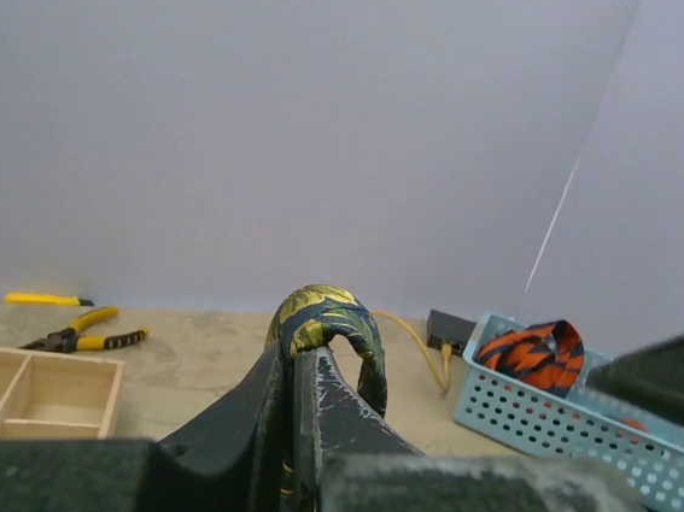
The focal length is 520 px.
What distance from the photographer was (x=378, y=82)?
73.0cm

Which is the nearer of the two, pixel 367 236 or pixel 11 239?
pixel 11 239

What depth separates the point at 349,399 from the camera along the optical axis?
0.099m

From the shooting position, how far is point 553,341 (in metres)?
0.728

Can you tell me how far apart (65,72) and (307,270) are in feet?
1.350

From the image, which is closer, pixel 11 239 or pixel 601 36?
pixel 11 239

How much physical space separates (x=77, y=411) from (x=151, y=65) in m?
0.390

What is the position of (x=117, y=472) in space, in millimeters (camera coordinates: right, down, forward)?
(-15, 15, 34)

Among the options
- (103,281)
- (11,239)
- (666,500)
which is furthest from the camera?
(103,281)

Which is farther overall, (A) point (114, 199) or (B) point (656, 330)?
(B) point (656, 330)

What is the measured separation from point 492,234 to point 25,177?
2.396ft

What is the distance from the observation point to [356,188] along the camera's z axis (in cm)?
78.1

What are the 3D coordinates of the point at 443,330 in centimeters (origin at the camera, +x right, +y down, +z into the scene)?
(15.8, 11.7, 81.7)

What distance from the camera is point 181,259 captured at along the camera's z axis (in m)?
0.704

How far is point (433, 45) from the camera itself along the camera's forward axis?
0.741 meters

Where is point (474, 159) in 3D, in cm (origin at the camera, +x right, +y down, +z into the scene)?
(21.6, -15.8, 85.5)

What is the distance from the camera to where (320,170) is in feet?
2.444

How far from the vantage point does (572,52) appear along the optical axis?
85.3 cm

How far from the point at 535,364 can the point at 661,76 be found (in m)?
0.531

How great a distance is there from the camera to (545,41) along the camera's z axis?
0.822 m

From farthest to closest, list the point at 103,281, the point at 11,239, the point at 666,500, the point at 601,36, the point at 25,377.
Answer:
the point at 601,36
the point at 103,281
the point at 11,239
the point at 666,500
the point at 25,377

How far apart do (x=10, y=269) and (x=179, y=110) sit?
283 millimetres

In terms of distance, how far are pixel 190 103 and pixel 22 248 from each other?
0.270 m
